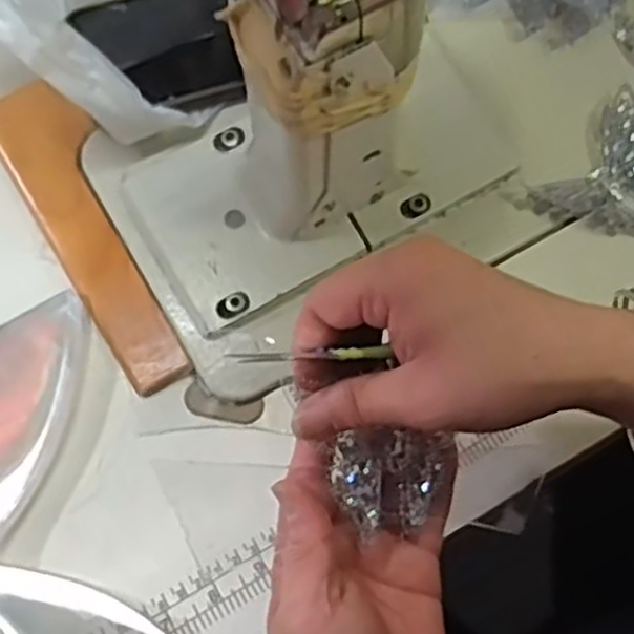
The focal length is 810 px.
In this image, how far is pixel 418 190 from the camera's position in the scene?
1.506 feet

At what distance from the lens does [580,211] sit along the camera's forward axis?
1.451 ft

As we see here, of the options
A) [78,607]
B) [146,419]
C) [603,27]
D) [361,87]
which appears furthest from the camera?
[603,27]

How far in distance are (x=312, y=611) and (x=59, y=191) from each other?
0.282 meters

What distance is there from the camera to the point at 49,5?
478mm

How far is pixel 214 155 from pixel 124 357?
0.121 metres

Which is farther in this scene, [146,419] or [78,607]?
[146,419]

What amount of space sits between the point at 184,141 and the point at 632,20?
0.900 ft

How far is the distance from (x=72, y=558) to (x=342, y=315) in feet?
0.665

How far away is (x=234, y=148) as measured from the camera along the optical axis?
0.466 meters

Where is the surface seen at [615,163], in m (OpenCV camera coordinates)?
(0.173, -0.088, 0.459)

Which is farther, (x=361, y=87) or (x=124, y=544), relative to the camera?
(x=124, y=544)

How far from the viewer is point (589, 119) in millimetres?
471

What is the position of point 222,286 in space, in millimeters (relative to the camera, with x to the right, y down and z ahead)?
(-49, -15, 446)

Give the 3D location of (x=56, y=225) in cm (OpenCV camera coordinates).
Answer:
(-14.0, -4.8, 47.1)

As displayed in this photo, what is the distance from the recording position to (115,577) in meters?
0.403

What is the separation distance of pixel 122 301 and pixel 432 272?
0.716ft

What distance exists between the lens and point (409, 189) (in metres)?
0.461

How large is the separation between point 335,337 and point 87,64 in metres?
0.214

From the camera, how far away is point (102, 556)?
408mm

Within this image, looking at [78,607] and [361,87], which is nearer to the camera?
[361,87]

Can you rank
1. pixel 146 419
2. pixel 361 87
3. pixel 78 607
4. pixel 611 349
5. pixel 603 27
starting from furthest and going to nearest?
pixel 603 27 → pixel 146 419 → pixel 78 607 → pixel 361 87 → pixel 611 349

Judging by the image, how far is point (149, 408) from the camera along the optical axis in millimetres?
438
